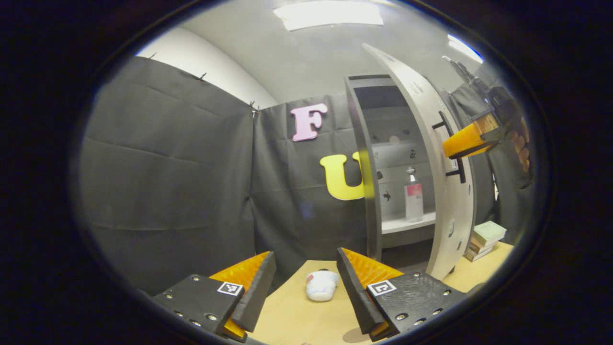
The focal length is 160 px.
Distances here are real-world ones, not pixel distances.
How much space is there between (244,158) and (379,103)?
1101 mm

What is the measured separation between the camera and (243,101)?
4.372ft

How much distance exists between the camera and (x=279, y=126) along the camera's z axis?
1.297 metres

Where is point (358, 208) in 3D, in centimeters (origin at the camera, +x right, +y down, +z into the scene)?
(35.1, 24.5, 93.1)

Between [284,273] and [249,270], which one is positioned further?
[284,273]

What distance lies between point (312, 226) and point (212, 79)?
2.177 metres

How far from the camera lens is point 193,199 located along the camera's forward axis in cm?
71.6

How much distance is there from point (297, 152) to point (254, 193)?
19.56 inches

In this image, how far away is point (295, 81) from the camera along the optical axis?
2472 millimetres

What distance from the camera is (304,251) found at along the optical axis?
994mm

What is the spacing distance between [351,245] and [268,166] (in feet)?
3.012

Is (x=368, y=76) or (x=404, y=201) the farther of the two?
(x=404, y=201)

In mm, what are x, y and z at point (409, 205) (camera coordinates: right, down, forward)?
(376, 124, 450)

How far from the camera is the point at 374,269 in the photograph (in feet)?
0.311

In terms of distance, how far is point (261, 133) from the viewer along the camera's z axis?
4.384ft

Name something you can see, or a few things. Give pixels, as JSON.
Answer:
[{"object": "desk", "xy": [297, 316]}]

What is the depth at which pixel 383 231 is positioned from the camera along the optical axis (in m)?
0.428

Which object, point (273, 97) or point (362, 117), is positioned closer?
point (362, 117)
